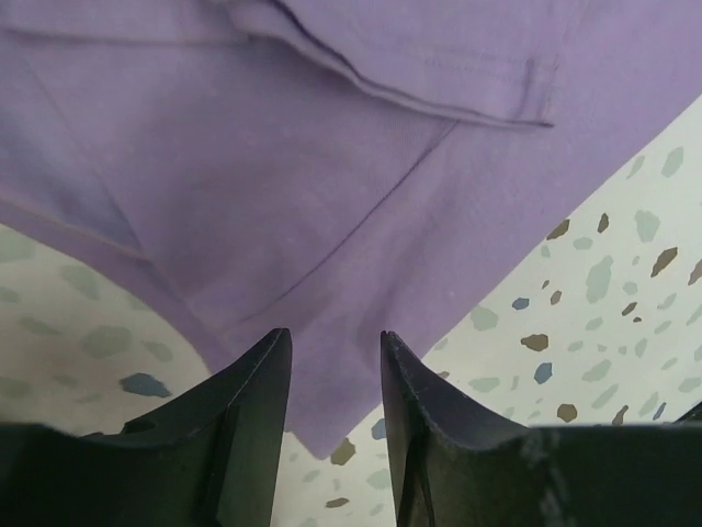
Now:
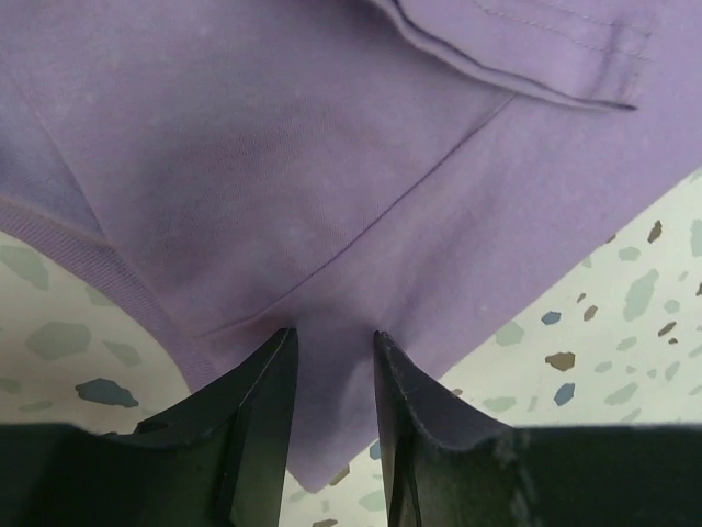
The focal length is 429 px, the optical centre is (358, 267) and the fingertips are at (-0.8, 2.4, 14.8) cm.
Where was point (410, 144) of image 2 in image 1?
[378, 165]
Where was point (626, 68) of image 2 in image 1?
[541, 95]
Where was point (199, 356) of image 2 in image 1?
[219, 350]
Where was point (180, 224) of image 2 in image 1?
[201, 239]
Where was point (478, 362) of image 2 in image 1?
[460, 346]
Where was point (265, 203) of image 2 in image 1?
[267, 219]
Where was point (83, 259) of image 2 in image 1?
[127, 273]
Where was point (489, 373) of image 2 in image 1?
[471, 356]
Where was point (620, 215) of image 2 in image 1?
[556, 210]
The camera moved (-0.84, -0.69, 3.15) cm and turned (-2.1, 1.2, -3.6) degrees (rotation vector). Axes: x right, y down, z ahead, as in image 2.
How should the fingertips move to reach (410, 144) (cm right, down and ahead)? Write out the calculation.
In image 1: (378, 165)
Lens distortion: small
With the camera's turn undone = (378, 165) rotated by (2.1, -1.2, 3.6) degrees = (376, 150)
Disparity in x = 376 - 410 = -34 px
Pixels from centre = 376 - 358 = 18 px
Depth = (focal length × move right - pixels from centre × move ahead) / disparity = (429 × (-0.84) - 18 × 3.15) / (-34) = (-360.36 - 56.7) / (-34) = -417.06 / (-34) = 12.3 cm
Right of the camera = (x - centre x) × depth / focal length = (410 - 358) × 12.3 / 429 = 1.5 cm
Down from the camera = (y - centre y) × depth / focal length = (144 - 267) × 12.3 / 429 = -3.5 cm
From the fingertips = (right, down, depth) - fingertips = (1.5, -3.5, 12.3) - (-0.8, 2.4, 14.8) = (2.3, -5.9, -2.5) cm
If I closed now, would that point be between the fingertips? no
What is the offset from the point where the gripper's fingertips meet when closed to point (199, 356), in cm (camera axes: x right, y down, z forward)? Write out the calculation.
In image 1: (219, 350)
Lens distortion: small
With the camera's turn undone = (219, 350) rotated by (2.1, -1.2, 3.6) degrees = (205, 325)
Disparity in y = 325 - 356 = -31 px
Pixels from centre = 325 - 267 = 58 px
Depth = (focal length × move down - pixels from centre × move ahead) / disparity = (429 × (-0.69) - 58 × 3.15) / (-31) = (-296.01 - 182.7) / (-31) = -478.71 / (-31) = 15.4 cm
Right of the camera = (x - centre x) × depth / focal length = (199 - 358) × 15.4 / 429 = -5.7 cm
Down from the camera = (y - centre y) × depth / focal length = (356 - 267) × 15.4 / 429 = 3.2 cm
From the fingertips = (right, down, depth) - fingertips = (-5.7, 3.2, 15.4) - (-0.8, 2.4, 14.8) = (-4.9, 0.8, 0.6) cm
If I closed now, would that point be between the fingertips? maybe
